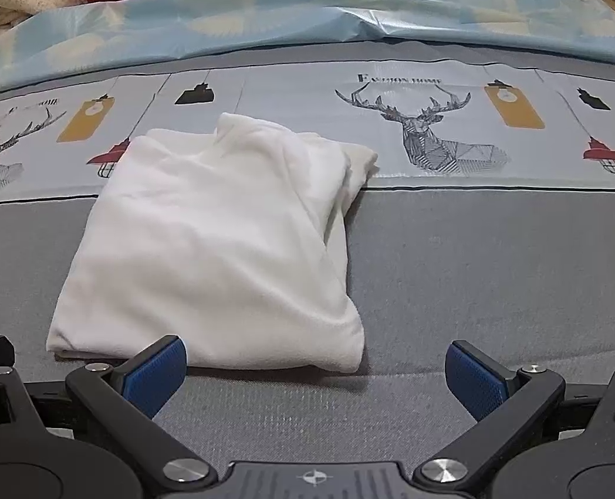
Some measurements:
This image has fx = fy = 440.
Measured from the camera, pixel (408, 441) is 25.7 centimetres away.
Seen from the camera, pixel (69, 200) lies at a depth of 44.7 centimetres.
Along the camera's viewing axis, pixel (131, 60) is 70.7 centimetres out.
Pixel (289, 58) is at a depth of 67.2 centimetres.
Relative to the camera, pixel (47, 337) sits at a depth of 32.3 centimetres.
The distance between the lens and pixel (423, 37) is 70.1 centimetres.
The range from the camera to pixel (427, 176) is 44.0 centimetres.
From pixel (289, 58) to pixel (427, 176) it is 36.5 centimetres.
